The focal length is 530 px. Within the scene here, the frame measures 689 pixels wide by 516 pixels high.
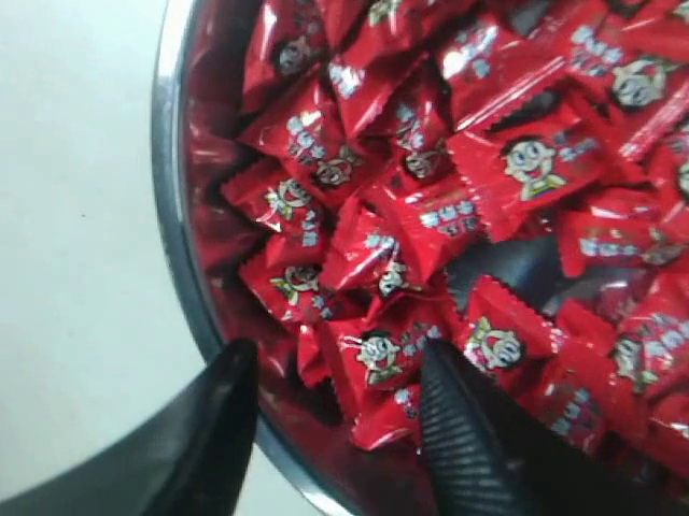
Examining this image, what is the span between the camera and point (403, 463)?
162mm

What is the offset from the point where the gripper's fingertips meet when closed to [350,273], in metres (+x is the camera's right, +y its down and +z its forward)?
(0.003, -0.021, 0.028)

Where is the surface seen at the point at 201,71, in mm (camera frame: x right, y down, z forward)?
(-36, -42, 138)

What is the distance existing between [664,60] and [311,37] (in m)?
0.082

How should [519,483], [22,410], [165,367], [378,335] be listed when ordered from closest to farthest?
[519,483] < [378,335] < [165,367] < [22,410]

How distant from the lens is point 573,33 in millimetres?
128

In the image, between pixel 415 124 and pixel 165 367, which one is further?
pixel 165 367

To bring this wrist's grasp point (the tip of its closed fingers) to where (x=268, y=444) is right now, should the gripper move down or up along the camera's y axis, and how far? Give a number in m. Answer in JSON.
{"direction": "down", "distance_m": 0.027}

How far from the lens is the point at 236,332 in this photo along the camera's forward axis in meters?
0.150

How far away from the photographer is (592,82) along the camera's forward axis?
125mm

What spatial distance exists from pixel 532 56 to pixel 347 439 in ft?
0.385

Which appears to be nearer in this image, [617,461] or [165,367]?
[617,461]

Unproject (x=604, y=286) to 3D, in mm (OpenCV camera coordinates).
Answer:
(72, 14, 148)

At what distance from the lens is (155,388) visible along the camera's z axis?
0.666 feet

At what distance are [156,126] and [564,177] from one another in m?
0.103

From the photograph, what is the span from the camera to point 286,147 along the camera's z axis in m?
0.147

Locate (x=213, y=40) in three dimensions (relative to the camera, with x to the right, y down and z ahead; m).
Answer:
(-0.033, -0.050, 0.137)

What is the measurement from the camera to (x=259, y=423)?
14.9cm

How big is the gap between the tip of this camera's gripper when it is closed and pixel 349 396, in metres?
0.042

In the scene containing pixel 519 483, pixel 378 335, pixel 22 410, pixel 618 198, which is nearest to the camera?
pixel 519 483

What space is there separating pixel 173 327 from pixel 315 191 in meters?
0.081

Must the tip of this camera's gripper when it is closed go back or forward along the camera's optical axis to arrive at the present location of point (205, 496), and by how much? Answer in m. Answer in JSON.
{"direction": "back", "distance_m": 0.041}

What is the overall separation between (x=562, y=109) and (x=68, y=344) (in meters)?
0.194

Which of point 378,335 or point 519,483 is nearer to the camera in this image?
point 519,483

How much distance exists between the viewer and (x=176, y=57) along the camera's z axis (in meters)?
0.133

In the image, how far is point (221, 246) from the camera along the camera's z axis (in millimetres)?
150

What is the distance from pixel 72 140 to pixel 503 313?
0.506ft
